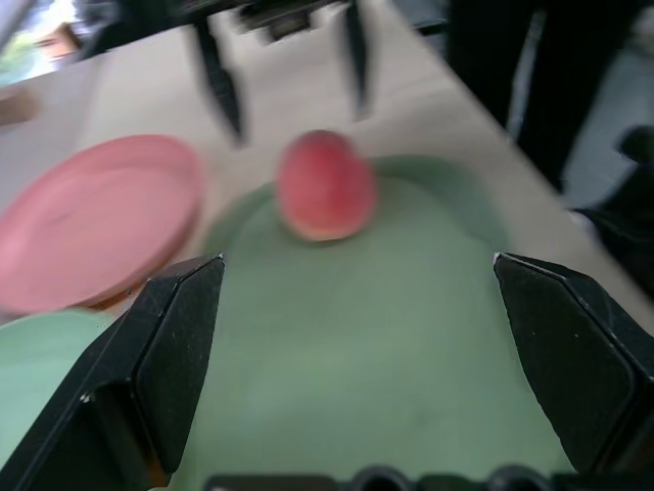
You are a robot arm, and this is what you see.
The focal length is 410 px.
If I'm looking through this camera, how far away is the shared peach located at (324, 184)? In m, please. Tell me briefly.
Estimated at 0.237 metres.
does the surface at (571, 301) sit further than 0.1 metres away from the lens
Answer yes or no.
no
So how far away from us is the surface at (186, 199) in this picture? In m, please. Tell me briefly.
0.314 metres.
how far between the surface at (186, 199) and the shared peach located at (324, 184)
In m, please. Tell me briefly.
Looks like 0.132 metres.
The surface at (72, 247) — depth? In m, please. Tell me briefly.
Somewhere near 0.323 metres.
